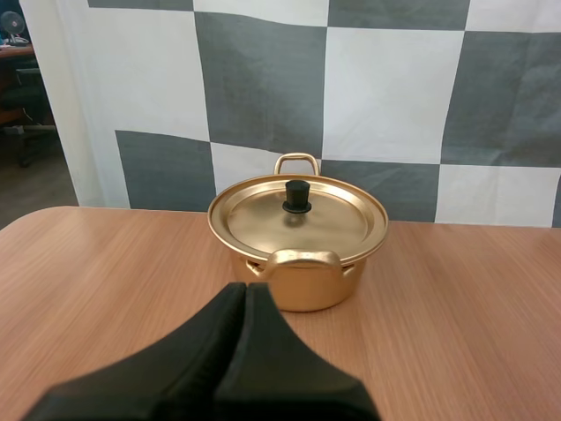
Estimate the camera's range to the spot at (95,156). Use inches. I'd say 21.1 inches.
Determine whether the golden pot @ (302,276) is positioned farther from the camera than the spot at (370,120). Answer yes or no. No
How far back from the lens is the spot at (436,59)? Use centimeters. 40.3 centimeters, roughly.
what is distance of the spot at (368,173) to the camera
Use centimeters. About 44.6 centimeters from the camera.
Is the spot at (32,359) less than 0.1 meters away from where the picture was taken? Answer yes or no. No
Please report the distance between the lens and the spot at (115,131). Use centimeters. Roughly 51.0 centimeters from the viewpoint.
